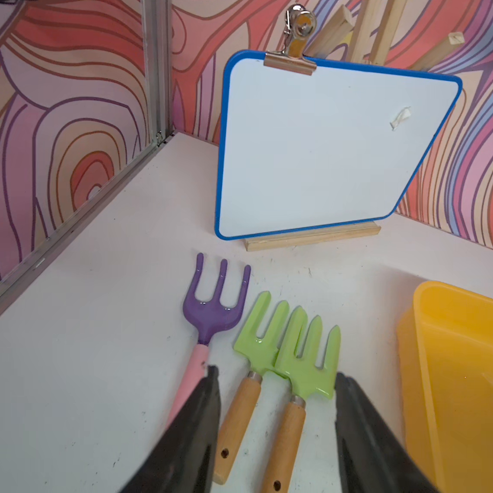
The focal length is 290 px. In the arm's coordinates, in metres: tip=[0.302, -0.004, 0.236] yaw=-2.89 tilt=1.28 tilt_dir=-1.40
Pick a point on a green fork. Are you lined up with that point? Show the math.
Green fork: at (260, 349)
Spot straight below the gripper: (209, 489)
Error right in the picture ≈ 0.040 m
Error up in the picture ≈ 0.116 m
Picture right, in the arm's axes = (cos(yaw), sin(yaw)) = (cos(-2.89), sin(-2.89)) = (-0.969, -0.249)
Picture up, in the arm's axes = (-sin(yaw), cos(yaw)) = (0.249, -0.969)
Move = error right × picture right + error up × picture up = 0.040 × (-0.969, -0.249) + 0.116 × (0.249, -0.969) = (-0.010, -0.122) m
New position = tip + move = (0.302, -0.004) + (-0.010, -0.122) = (0.292, -0.126) m
Distance to move = √((-0.010)² + (-0.122)²) = 0.122 m
Lined up (within 0.02 m)? 0.122 ≥ 0.02, so no
